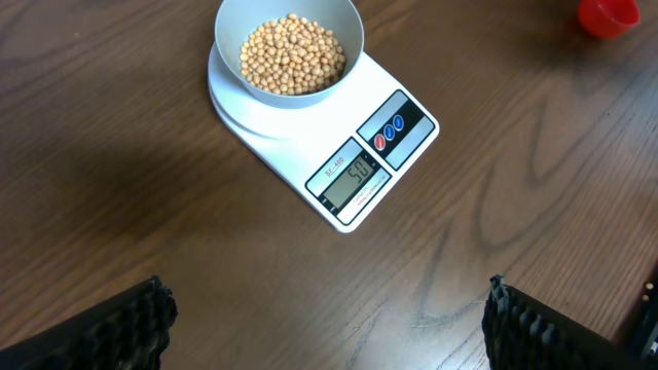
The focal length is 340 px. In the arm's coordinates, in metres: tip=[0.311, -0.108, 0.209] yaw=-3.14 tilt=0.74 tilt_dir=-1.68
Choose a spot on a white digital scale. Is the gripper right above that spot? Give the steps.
White digital scale: at (341, 145)
Going straight down, the gripper lands at: (304, 287)
Error right in the image ≈ 0.030 m
Error up in the image ≈ 0.131 m
Image right, in the arm's axes = (cos(yaw), sin(yaw)) = (cos(-3.14), sin(-3.14)) = (-1.000, -0.002)
Image up, in the arm's axes = (-sin(yaw), cos(yaw)) = (0.002, -1.000)
Move = error right × image right + error up × image up = 0.030 × (-1.000, -0.002) + 0.131 × (0.002, -1.000) = (-0.030, -0.131) m
Target = tip + move = (0.311, -0.108) + (-0.030, -0.131) = (0.281, -0.239) m
Distance to move = √((-0.030)² + (-0.131)²) = 0.134 m
Lined up (within 0.02 m)? 0.134 ≥ 0.02, so no
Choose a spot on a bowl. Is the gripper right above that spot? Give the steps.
Bowl: at (233, 26)
Going straight down, the gripper lands at: (304, 287)
Error right in the image ≈ -0.070 m
Error up in the image ≈ 0.217 m
Image right, in the arm's axes = (cos(yaw), sin(yaw)) = (cos(-3.14), sin(-3.14)) = (-1.000, -0.002)
Image up, in the arm's axes = (-sin(yaw), cos(yaw)) = (0.002, -1.000)
Move = error right × image right + error up × image up = -0.070 × (-1.000, -0.002) + 0.217 × (0.002, -1.000) = (0.070, -0.217) m
Target = tip + move = (0.311, -0.108) + (0.070, -0.217) = (0.381, -0.325) m
Distance to move = √(0.070² + (-0.217)²) = 0.228 m
Lined up (within 0.02 m)? 0.228 ≥ 0.02, so no
